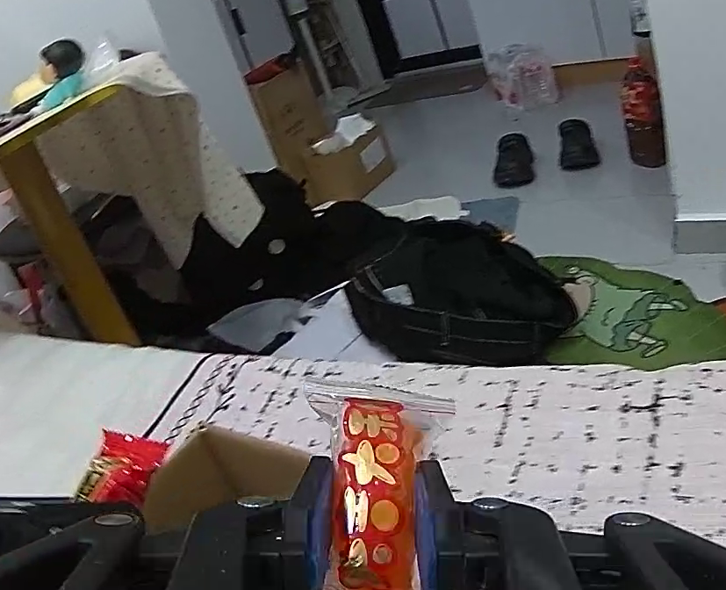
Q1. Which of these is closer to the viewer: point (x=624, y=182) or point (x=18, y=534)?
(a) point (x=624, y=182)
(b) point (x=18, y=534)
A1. (b)

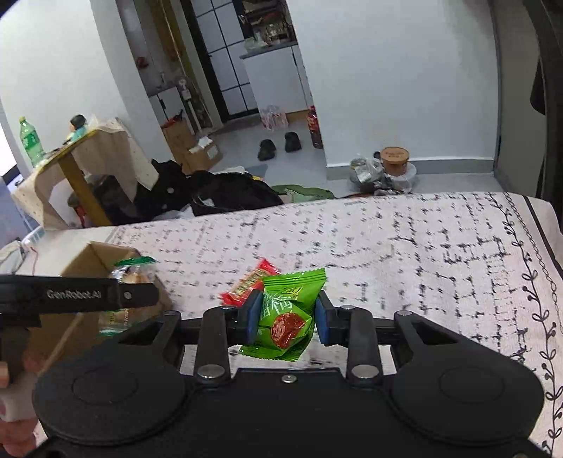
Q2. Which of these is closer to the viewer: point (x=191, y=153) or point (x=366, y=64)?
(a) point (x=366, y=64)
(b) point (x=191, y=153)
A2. (a)

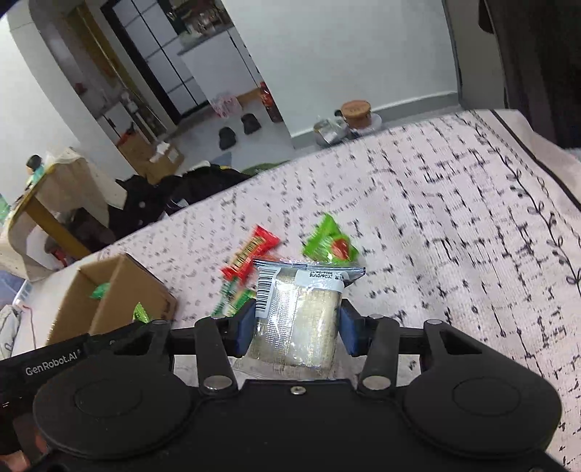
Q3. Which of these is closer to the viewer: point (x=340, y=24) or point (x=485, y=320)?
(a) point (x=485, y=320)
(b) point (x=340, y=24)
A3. (a)

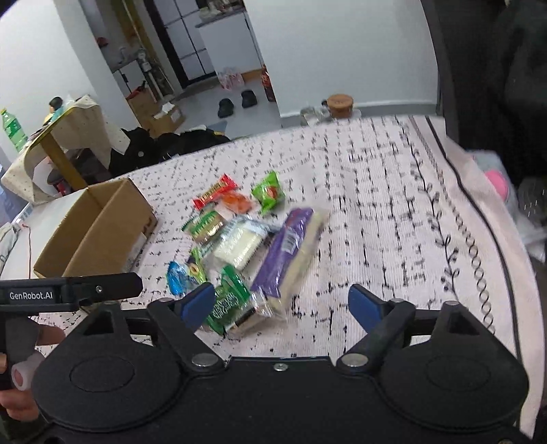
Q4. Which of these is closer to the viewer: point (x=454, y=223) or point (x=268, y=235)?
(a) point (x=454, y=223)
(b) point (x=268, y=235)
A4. (a)

